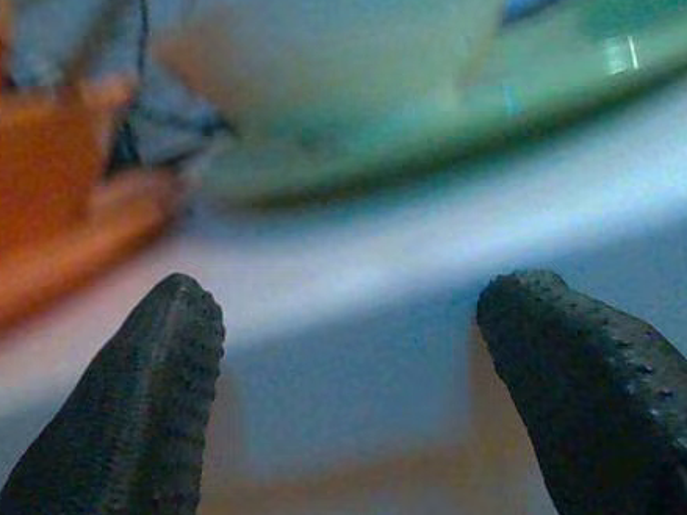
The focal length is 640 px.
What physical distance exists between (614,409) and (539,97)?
11.1cm

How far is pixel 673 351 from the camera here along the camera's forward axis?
0.246ft

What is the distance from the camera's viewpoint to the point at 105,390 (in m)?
0.070

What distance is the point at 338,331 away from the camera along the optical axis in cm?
12.6

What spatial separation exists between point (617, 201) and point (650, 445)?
67 millimetres

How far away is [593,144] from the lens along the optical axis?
15.2 centimetres

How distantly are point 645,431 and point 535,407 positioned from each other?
0.096 ft

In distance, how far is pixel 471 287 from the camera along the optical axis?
11.9 cm

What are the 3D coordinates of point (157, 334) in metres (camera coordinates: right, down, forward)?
(-0.024, 0.010, 0.081)

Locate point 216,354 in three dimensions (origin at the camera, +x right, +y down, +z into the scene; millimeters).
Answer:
(-20, 15, 99)

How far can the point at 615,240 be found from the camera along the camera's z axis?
116 mm

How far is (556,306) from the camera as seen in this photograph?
87 mm

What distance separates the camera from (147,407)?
0.069 metres
